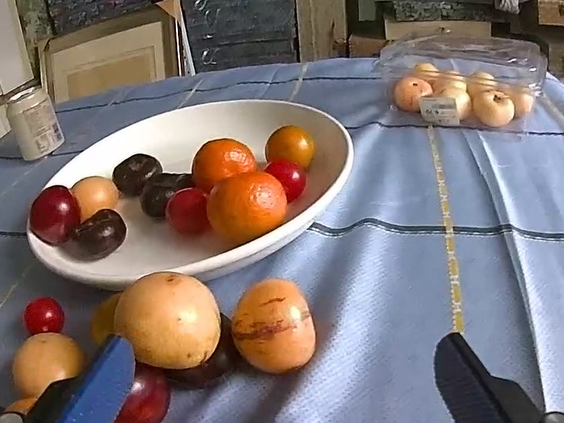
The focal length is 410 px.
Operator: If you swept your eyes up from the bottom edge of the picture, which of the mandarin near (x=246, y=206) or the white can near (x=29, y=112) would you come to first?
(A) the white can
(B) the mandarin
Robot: (B)
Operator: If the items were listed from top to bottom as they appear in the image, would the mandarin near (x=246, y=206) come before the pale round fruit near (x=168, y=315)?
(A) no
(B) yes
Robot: (B)
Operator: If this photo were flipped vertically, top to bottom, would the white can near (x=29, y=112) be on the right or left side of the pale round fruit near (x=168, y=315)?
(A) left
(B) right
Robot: (A)
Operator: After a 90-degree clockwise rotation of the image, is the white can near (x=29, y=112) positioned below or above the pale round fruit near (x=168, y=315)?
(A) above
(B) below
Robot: (A)
